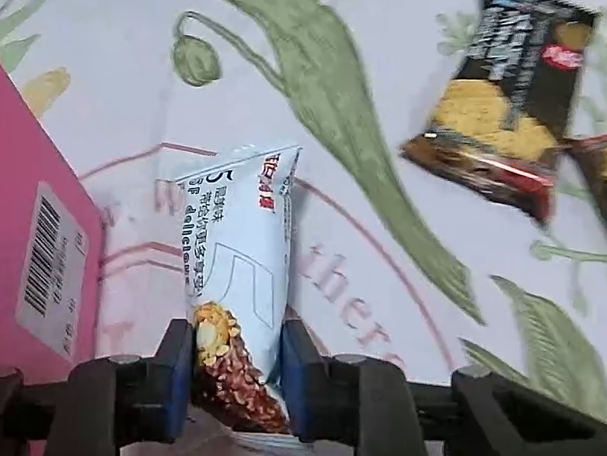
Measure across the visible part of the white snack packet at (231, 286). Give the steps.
True size ≈ 2.7 cm
Edges: (186, 285), (288, 289)
Size in pixels = √((288 - 186)² + (289 - 285)²) = 102 px
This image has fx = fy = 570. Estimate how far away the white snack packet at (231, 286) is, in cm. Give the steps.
Distance from the camera = focal length · true size / size in pixels = 570 · 2.7 / 102 = 15.1 cm
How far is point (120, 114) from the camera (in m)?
0.27
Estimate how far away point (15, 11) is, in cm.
36.0
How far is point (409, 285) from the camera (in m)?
0.19
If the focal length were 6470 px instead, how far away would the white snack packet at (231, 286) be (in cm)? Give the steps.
Distance from the camera = focal length · true size / size in pixels = 6470 · 2.7 / 102 = 171.3 cm
